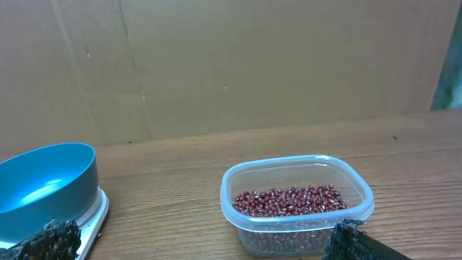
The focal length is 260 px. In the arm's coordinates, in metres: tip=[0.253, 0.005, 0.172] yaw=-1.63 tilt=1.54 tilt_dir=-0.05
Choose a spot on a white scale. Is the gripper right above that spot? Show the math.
White scale: pixel (91, 220)
Spot straight below the gripper: below the image
Offset right in the image ≈ -0.185 m
Offset up in the image ≈ 0.203 m
Image right, in the arm's axes = (cos(yaw), sin(yaw)) = (cos(-1.63), sin(-1.63)) = (-0.059, -0.998)
Image up, in the arm's axes = (-sin(yaw), cos(yaw)) = (0.998, -0.059)
Move = offset right · image right + offset up · image up = -0.185 · (-0.059, -0.998) + 0.203 · (0.998, -0.059) = (0.214, 0.173) m
Goal = tip + move = (0.253, 0.005) + (0.214, 0.173) = (0.467, 0.178) m
Length of the move = √(0.214² + 0.173²) = 0.275 m
Lined up (within 0.02 m)? 0.275 ≥ 0.02, so no
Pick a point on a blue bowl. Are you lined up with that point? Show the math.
Blue bowl: pixel (38, 187)
Spot straight below the gripper: below the image
Offset right in the image ≈ -0.290 m
Offset up in the image ≈ 0.261 m
Image right, in the arm's axes = (cos(yaw), sin(yaw)) = (cos(-1.63), sin(-1.63)) = (-0.059, -0.998)
Image up, in the arm's axes = (-sin(yaw), cos(yaw)) = (0.998, -0.059)
Move = offset right · image right + offset up · image up = -0.290 · (-0.059, -0.998) + 0.261 · (0.998, -0.059) = (0.278, 0.274) m
Goal = tip + move = (0.253, 0.005) + (0.278, 0.274) = (0.531, 0.279) m
Length of the move = √(0.278² + 0.274²) = 0.390 m
Lined up (within 0.02 m)? 0.390 ≥ 0.02, so no
